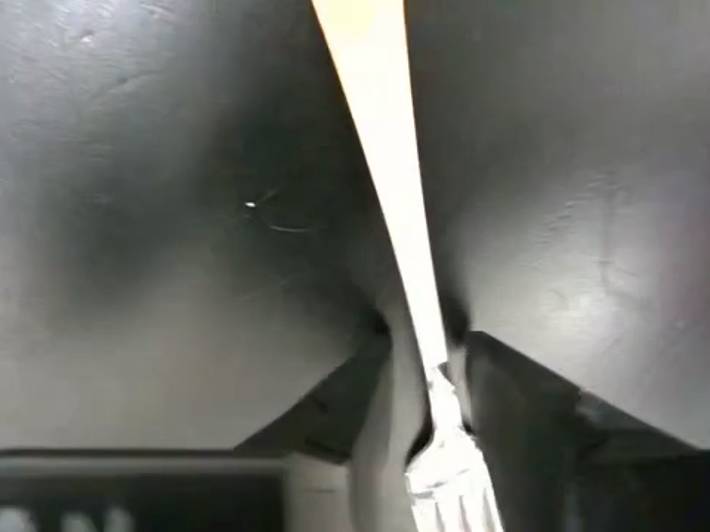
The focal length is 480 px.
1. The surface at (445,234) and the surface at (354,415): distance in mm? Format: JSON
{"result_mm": 37}
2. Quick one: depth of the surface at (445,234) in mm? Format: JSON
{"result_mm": 86}
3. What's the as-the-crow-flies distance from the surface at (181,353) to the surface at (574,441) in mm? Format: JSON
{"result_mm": 72}
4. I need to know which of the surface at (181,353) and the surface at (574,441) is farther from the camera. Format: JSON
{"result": "surface at (181,353)"}
